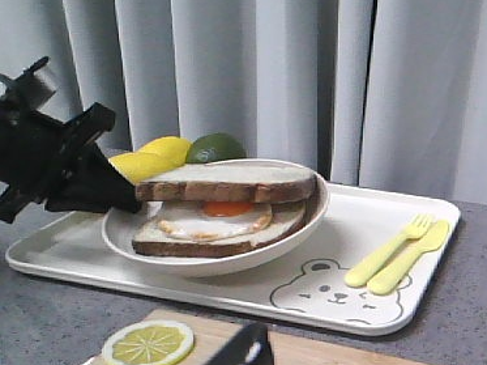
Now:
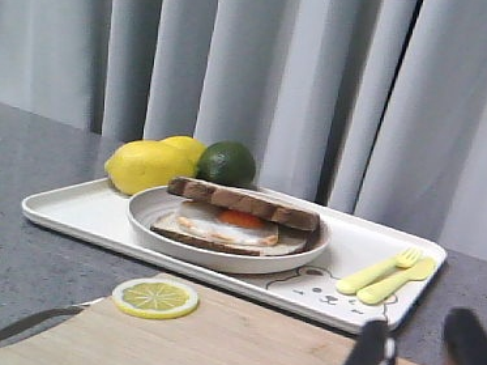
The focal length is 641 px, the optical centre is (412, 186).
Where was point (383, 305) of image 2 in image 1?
[396, 292]
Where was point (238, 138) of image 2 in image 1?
[224, 129]
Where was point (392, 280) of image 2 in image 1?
[404, 258]
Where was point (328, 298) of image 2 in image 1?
[337, 297]
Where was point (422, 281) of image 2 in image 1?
[437, 251]
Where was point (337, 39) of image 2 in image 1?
[302, 1]
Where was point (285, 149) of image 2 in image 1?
[274, 128]
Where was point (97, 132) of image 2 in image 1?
hidden
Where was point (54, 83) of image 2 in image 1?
hidden
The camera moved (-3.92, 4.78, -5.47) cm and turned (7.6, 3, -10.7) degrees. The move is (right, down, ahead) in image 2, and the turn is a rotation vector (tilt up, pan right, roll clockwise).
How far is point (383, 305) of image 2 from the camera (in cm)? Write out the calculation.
Match in image 1: (396, 292)
Lens distortion: small
Without the rotation = (396, 292) rotated by (-7.6, -3, 10.7) degrees = (333, 374)
Shift in y = 374 - 305 = 69 px
Pixels from centre = 374 - 186 = 188 px
Depth = (focal length * move down - pixels from centre * move ahead) / shift = (641 * 4.78 - 188 * (-5.47)) / 69 = (3063.98 - (-1028.36)) / 69 = 4092.34 / 69 = 59.3 cm
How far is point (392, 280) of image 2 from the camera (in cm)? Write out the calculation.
Match in image 1: (404, 258)
Lens distortion: small
Without the rotation = (404, 258) rotated by (-7.6, -3, 10.7) degrees = (348, 340)
Shift in y = 340 - 280 = 60 px
Pixels from centre = 340 - 186 = 154 px
Depth = (focal length * move down - pixels from centre * move ahead) / shift = (641 * 4.78 - 154 * (-5.47)) / 60 = (3063.98 - (-842.38)) / 60 = 3906.36 / 60 = 65.1 cm
